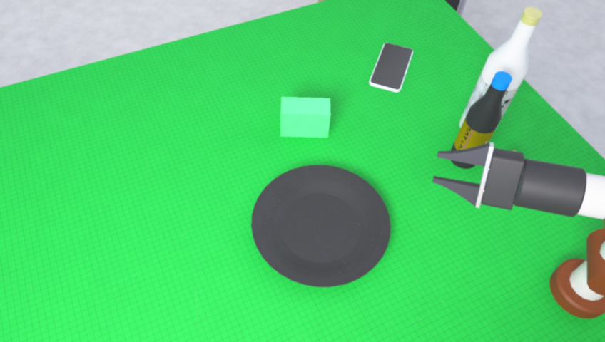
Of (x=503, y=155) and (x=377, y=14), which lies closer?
(x=503, y=155)

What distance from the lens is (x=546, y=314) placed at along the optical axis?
0.85 metres

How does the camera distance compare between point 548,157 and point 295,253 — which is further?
point 548,157

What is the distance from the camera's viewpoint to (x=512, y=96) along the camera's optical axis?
0.97 m

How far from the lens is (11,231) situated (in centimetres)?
90.7

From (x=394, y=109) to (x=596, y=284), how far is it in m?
0.53

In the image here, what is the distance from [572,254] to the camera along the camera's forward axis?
919 millimetres

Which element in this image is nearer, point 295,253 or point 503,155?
point 503,155

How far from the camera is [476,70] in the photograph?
1.20 meters

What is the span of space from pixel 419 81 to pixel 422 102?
0.225 feet

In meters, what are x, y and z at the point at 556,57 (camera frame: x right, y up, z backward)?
(1.322, 0.593, -2.580)

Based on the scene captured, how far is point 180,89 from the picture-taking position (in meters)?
1.13

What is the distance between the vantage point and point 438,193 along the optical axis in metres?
0.99

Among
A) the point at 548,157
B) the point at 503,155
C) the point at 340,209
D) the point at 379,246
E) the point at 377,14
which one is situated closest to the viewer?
the point at 503,155

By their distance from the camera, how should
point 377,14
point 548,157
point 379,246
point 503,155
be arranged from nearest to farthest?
1. point 503,155
2. point 379,246
3. point 548,157
4. point 377,14

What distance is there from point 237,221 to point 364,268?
0.826 ft

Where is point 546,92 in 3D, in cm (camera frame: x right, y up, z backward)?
(119.5, 38.3, -242.6)

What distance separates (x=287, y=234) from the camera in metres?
0.92

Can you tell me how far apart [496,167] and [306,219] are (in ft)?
1.24

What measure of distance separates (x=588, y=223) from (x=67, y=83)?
3.750 ft

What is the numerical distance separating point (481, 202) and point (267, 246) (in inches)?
14.87

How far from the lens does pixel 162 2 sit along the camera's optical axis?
2.73 meters

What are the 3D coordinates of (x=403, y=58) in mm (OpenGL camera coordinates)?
(245, 273, -1200)
